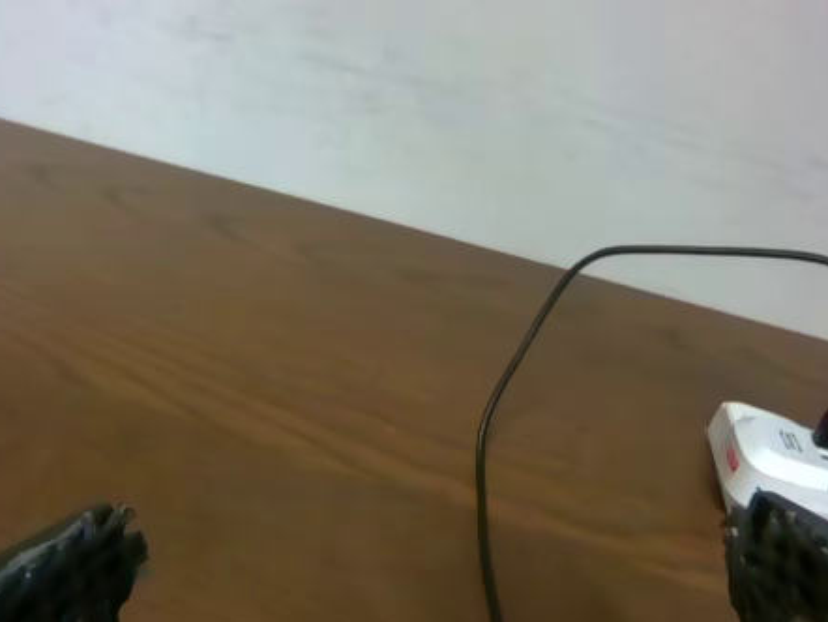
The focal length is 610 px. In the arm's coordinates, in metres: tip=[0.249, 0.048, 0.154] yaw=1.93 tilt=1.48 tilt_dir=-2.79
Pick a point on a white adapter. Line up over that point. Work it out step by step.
White adapter: pixel (768, 458)
Where the gripper would land: below the image
Error right in the image ≈ 0.195 m
Error up in the image ≈ 0.175 m
Image right, in the arm's axes = (cos(yaw), sin(yaw)) = (cos(1.93), sin(1.93)) = (-0.352, 0.936)
Image up, in the arm's axes = (-sin(yaw), cos(yaw)) = (-0.936, -0.352)
Move = error right * image right + error up * image up = 0.195 * (-0.352, 0.936) + 0.175 * (-0.936, -0.352) = (-0.232, 0.121) m
Goal = tip + move = (0.249, 0.048) + (-0.232, 0.121) = (0.017, 0.169) m
Length of the move = sqrt((-0.232)^2 + 0.121^2) = 0.262 m
Lined up already (within 0.02 m)? 0.262 >= 0.02, so no
